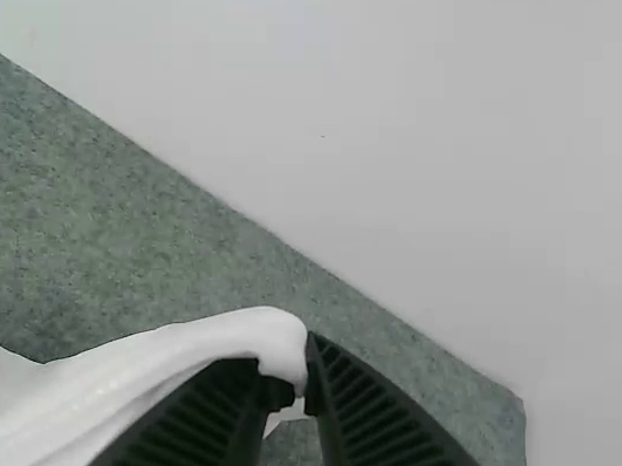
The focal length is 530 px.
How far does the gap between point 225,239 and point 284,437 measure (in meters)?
0.190

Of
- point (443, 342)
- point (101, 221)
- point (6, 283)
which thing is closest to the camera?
point (6, 283)

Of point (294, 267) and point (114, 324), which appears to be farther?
point (294, 267)

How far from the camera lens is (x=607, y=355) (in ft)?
1.864

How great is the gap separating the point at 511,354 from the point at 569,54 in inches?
14.24

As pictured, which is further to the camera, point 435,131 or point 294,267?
point 294,267

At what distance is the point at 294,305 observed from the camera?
1.705 feet

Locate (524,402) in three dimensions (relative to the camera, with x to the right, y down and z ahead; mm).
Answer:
(269, 214, 653)

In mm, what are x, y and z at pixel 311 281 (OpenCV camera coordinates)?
(0, 51, 550)

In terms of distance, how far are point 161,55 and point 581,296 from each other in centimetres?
46.5

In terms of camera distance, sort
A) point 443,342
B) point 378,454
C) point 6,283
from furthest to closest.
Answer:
point 443,342
point 6,283
point 378,454

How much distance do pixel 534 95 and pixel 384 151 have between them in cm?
12.9

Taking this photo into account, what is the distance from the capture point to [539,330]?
0.579 meters

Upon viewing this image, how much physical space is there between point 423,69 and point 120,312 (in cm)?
30.1

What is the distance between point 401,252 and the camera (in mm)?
546

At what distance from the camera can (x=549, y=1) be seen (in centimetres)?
36.5

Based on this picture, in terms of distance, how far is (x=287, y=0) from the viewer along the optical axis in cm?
40.4

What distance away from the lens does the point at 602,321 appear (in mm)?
550

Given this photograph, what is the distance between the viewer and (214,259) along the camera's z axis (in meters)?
0.491

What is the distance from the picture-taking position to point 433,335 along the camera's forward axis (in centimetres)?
62.0

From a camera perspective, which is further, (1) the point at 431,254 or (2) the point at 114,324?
(1) the point at 431,254

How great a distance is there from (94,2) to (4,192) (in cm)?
16.7

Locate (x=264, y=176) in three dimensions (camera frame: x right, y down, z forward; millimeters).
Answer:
(-45, -55, 517)
